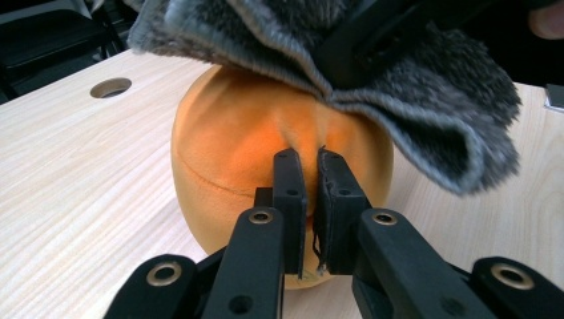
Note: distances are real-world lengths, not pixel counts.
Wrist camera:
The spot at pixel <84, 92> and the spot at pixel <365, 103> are 0.375 m apart.
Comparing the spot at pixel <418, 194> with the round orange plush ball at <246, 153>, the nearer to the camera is the round orange plush ball at <246, 153>.
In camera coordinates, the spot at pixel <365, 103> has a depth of 0.115 m.
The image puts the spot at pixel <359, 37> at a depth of 0.098 m.
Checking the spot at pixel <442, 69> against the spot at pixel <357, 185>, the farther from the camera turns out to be the spot at pixel <442, 69>.
